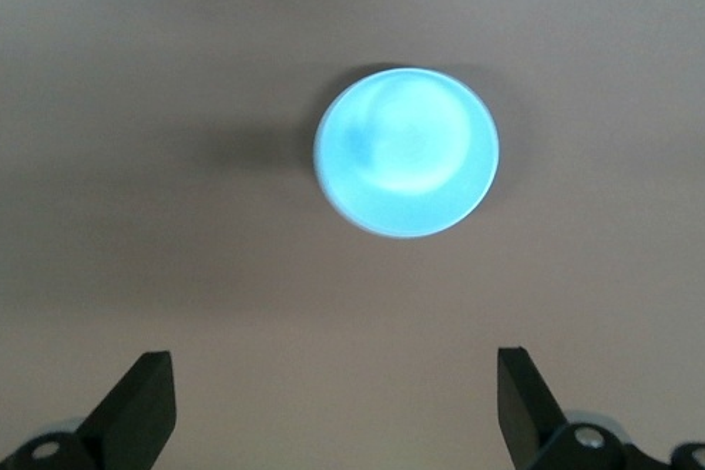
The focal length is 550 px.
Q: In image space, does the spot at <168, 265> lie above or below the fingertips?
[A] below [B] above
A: B
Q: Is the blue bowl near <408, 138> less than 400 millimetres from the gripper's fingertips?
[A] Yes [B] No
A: A
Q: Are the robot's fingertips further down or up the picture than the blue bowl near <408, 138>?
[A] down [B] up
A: A
